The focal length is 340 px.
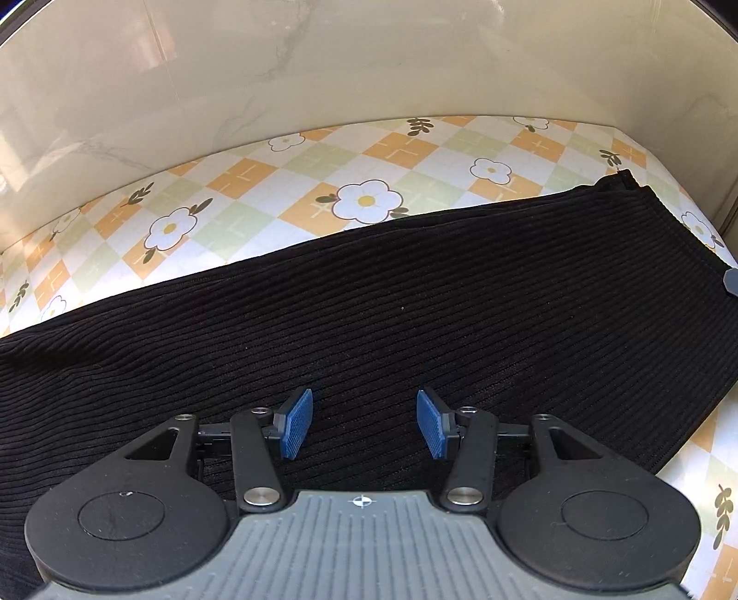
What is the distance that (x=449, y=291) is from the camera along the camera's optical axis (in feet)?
0.614

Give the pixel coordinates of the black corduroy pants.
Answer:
[414,314]

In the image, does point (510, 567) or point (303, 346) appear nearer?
point (510, 567)

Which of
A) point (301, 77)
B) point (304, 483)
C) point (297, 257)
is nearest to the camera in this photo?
point (304, 483)

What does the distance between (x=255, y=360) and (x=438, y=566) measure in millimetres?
136

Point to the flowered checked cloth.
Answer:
(258,185)

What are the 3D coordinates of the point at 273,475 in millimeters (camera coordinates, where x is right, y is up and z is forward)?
(-20, -35, 65)

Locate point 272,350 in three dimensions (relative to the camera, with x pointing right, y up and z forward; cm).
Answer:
(-4.7, -1.8, 16.3)

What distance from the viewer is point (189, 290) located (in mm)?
178

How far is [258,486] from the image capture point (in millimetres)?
61

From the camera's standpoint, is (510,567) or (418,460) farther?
(418,460)

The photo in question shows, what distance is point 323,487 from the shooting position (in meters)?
0.130

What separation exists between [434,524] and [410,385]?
10.2 centimetres

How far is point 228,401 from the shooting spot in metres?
0.150

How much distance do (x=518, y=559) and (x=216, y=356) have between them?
0.158 metres

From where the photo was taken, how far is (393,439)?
0.461ft

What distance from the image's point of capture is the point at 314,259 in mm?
184

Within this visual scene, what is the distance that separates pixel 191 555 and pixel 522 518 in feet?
0.185

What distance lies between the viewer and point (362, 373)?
6.11 inches
